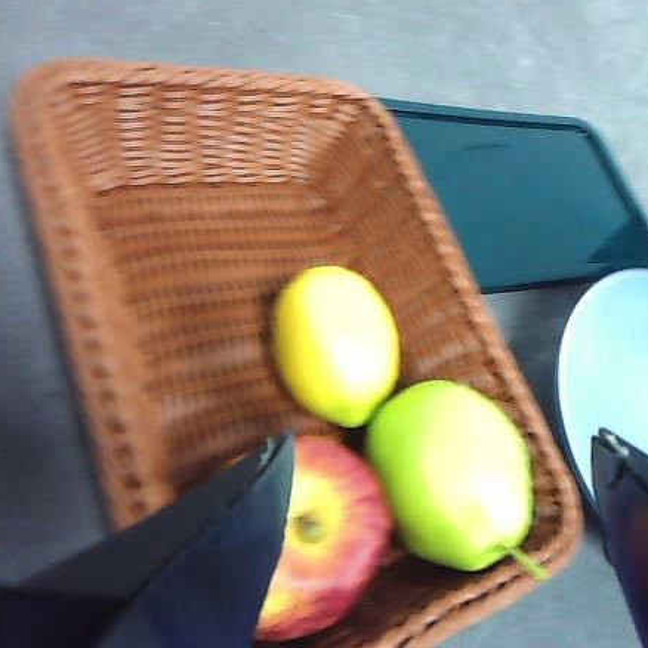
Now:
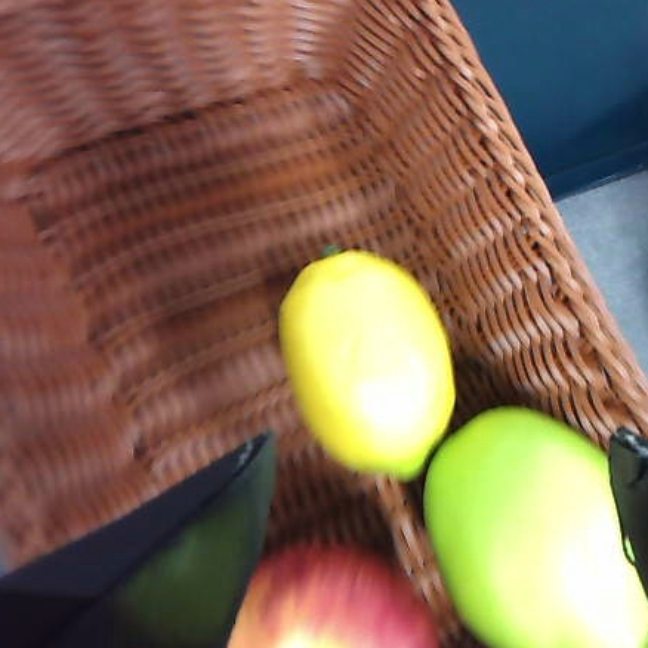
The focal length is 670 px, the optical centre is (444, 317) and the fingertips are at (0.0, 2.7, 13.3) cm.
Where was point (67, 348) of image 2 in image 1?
[107, 306]
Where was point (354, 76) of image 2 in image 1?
[329, 186]
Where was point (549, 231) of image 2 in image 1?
[465, 283]
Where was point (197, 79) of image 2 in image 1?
[225, 161]
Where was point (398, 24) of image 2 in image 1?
[368, 154]
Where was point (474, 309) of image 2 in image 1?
[406, 338]
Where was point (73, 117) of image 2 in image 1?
[136, 164]
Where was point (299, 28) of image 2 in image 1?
[299, 146]
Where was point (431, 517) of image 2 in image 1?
[373, 445]
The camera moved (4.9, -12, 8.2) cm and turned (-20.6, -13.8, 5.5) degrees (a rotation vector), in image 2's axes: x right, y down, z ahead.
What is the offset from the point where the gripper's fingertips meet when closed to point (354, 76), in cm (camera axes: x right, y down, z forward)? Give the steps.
Same point in image 1: (329, 186)
Lens distortion: small
Corrected for the turn = (329, 186) rotated by (20.6, 13.8, -5.5) degrees = (462, -86)
Parallax in y = -86 - 76 = -162 px
Pixels from centre = -86 - 317 = -403 px
Depth = (focal length * move down - pixels from centre * move ahead) / parallax = (670 * (-12) - (-403) * 8.2) / (-162) = (-8040 - (-3304.6)) / (-162) = -4735.4 / (-162) = 29.2 cm
Right of the camera = (x - centre x) * depth / focal length = (354 - 444) * 29.2 / 670 = -3.9 cm
Down from the camera = (y - centre y) * depth / focal length = (76 - 317) * 29.2 / 670 = -10.5 cm
From the fingertips = (right, down, depth) - fingertips = (-3.9, -10.5, 29.2) - (0.0, 2.7, 13.3) = (-3.9, -13.2, 15.9) cm
Between the fingers? no
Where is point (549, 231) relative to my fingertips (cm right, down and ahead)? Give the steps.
Same point in image 1: (465, 283)
Lens distortion: small
Corrected for the turn = (465, 283) rotated by (20.6, 13.8, -5.5) degrees = (626, 7)
Parallax in y = 7 - 231 = -224 px
Pixels from centre = 7 - 317 = -310 px
Depth = (focal length * move down - pixels from centre * move ahead) / parallax = (670 * (-12) - (-310) * 8.2) / (-224) = (-8040 - (-2542)) / (-224) = -5498 / (-224) = 24.5 cm
Right of the camera = (x - centre x) * depth / focal length = (549 - 444) * 24.5 / 670 = 3.8 cm
Down from the camera = (y - centre y) * depth / focal length = (231 - 317) * 24.5 / 670 = -3.1 cm
From the fingertips = (right, down, depth) - fingertips = (3.8, -3.1, 24.5) - (0.0, 2.7, 13.3) = (3.8, -5.8, 11.2) cm
Between the fingers? no
